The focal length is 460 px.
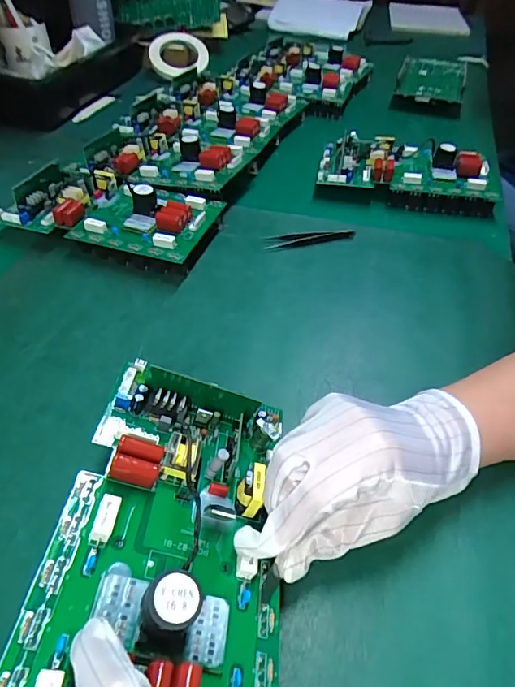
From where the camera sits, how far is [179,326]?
439 millimetres

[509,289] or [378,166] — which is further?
[378,166]

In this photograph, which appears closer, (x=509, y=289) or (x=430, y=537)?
(x=430, y=537)

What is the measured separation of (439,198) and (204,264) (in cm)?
31.6

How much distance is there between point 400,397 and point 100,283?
0.315 meters

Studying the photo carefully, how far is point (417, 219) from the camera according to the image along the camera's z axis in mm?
585

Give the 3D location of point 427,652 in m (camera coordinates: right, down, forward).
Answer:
(0.096, 0.175, 0.259)

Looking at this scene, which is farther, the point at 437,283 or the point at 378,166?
the point at 378,166

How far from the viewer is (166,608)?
20.0cm

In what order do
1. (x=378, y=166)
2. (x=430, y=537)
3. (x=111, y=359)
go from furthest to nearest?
(x=378, y=166) → (x=111, y=359) → (x=430, y=537)

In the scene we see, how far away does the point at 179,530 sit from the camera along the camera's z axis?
259 mm

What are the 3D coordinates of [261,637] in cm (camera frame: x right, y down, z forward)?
(0.2, 15.1, 23.6)

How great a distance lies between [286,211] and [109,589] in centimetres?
46.9

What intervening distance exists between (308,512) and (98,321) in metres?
0.288

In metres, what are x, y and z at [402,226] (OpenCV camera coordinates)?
(0.181, -0.147, 0.573)

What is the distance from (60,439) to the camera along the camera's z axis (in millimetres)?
344

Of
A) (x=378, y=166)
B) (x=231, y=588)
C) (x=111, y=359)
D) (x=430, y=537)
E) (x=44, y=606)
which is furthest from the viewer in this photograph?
(x=378, y=166)

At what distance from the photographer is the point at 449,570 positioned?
28.7 cm

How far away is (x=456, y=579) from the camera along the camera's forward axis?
28.4cm

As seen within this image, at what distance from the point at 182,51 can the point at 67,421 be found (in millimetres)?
803

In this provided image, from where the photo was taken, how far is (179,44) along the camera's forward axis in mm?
870

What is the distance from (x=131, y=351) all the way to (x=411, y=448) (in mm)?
260

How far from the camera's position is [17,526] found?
300mm
